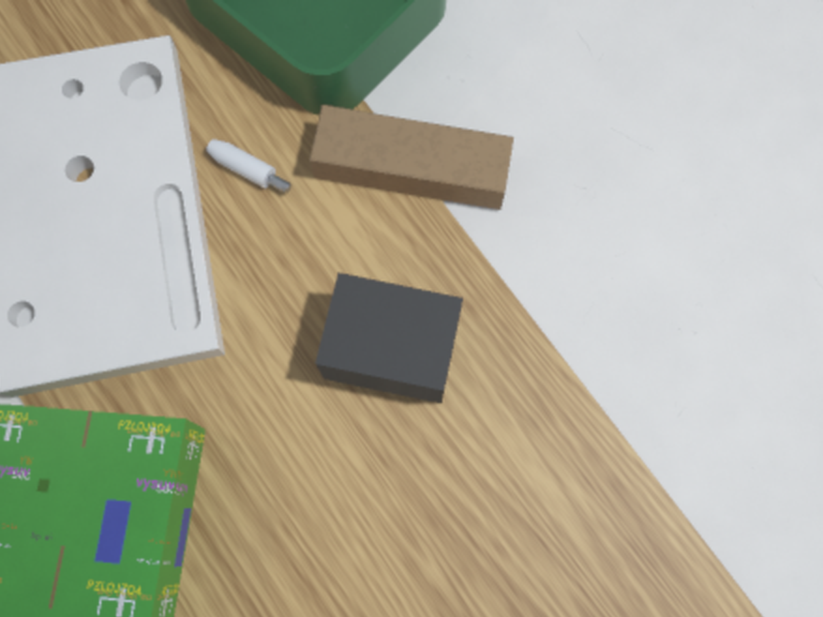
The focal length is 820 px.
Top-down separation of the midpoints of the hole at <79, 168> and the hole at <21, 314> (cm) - 7.1 cm
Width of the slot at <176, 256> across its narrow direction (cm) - 1.3 cm
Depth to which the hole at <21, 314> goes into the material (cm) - 0.9 cm
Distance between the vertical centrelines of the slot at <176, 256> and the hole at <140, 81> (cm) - 9.0 cm
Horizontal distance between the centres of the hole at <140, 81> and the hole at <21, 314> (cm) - 12.2 cm
